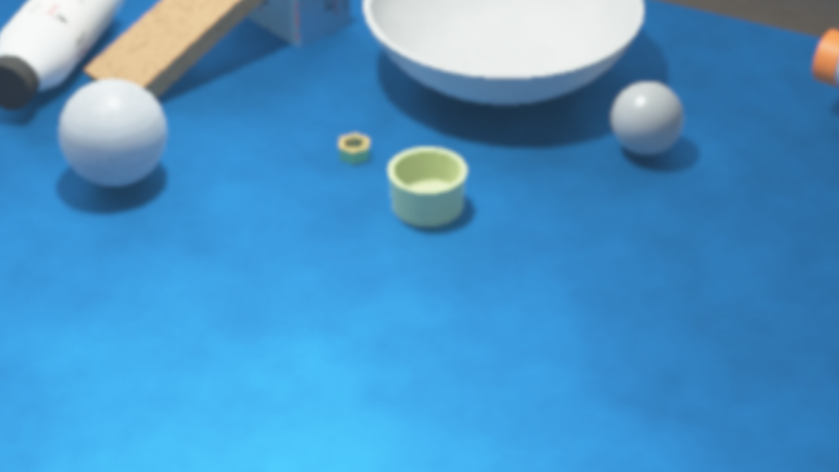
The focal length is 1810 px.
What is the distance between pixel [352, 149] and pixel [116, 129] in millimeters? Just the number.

131

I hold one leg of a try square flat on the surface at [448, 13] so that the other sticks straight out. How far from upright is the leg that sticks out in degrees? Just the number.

35

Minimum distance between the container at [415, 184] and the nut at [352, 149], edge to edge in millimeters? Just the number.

34

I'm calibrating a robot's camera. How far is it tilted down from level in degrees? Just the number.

37

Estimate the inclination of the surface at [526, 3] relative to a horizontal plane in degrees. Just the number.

37

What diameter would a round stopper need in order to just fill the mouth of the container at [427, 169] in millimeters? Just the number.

36

